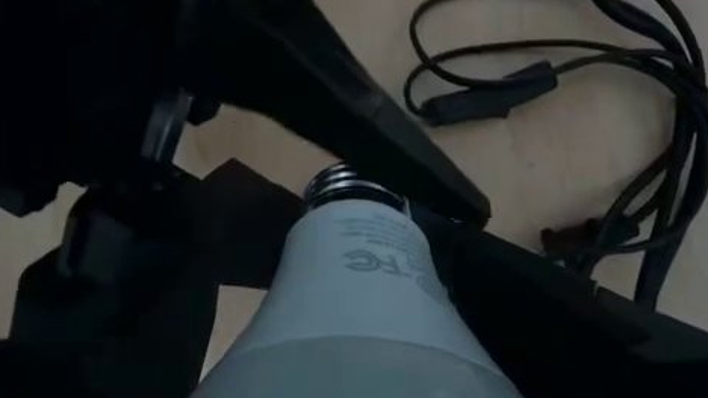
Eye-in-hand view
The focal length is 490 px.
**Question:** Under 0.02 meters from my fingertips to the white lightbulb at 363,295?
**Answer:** No.

